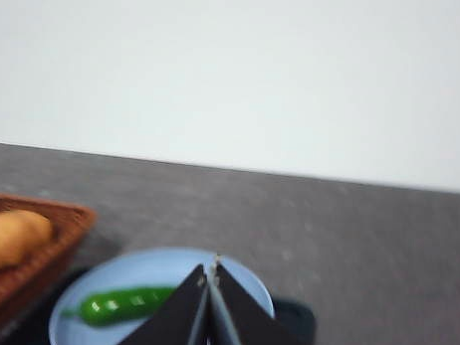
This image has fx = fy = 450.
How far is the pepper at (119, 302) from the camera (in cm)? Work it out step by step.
Actual size ≈ 3.0 cm
Edges: (117, 289), (122, 322)
Size in pixels = sqrt((122 - 117)^2 + (322 - 289)^2) = 33 px
Depth = focal length * actual size / size in pixels = 450 * 3.0 / 33 = 40.9 cm
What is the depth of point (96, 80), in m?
0.827
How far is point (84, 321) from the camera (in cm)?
42.3
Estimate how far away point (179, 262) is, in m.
0.492
